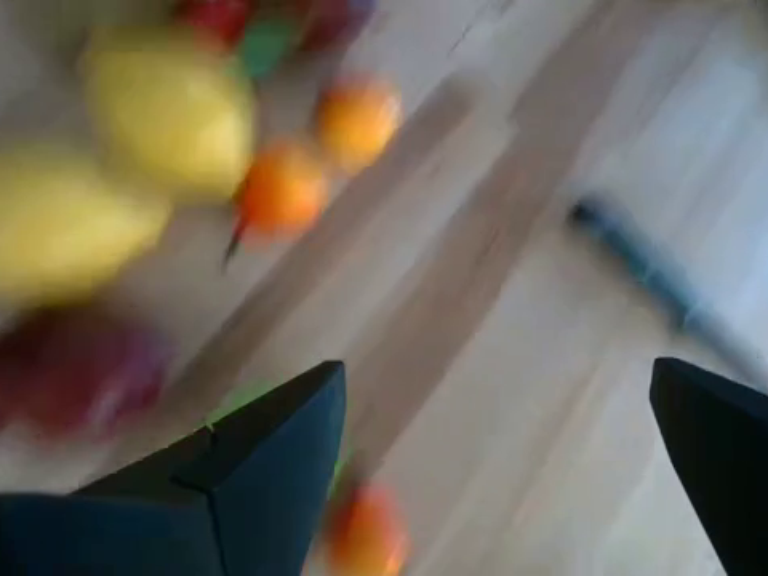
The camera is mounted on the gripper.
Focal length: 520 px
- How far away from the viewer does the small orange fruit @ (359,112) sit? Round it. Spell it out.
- Eight inches
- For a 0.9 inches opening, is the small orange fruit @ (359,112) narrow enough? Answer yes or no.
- No
